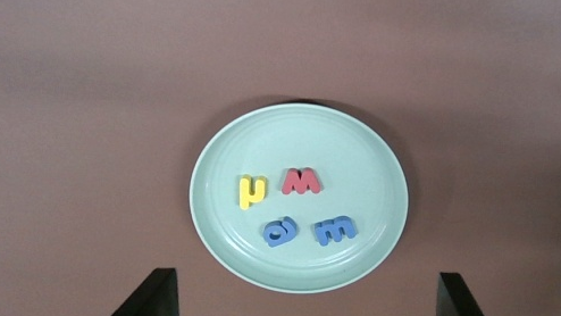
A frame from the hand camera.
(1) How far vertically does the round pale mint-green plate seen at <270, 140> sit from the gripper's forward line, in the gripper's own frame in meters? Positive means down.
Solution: -0.029
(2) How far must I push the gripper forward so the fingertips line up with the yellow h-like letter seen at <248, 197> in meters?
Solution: 0.250
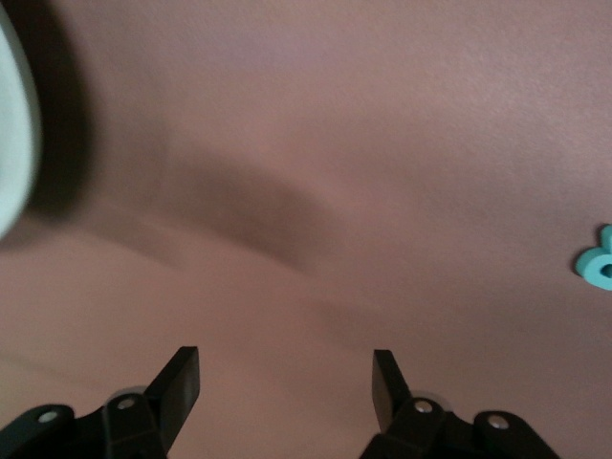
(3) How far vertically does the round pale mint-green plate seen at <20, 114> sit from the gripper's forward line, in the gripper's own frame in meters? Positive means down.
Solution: -0.114
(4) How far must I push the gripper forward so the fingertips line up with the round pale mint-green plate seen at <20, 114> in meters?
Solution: 0.007
